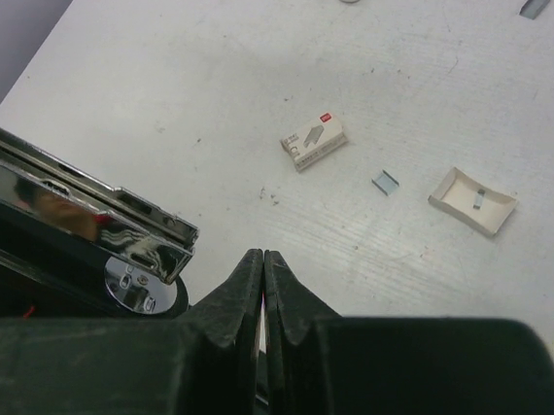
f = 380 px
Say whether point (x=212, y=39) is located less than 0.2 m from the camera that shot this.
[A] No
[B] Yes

A

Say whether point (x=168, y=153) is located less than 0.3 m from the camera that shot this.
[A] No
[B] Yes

A

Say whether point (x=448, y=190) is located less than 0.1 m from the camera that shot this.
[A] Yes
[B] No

B

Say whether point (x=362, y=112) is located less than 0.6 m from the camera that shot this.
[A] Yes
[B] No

A

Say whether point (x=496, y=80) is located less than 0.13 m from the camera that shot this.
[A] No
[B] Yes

A

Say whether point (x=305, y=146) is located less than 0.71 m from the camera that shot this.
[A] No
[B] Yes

B

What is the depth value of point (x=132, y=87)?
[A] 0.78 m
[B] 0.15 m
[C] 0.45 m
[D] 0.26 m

C

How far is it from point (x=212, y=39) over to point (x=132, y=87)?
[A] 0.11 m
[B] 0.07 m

A

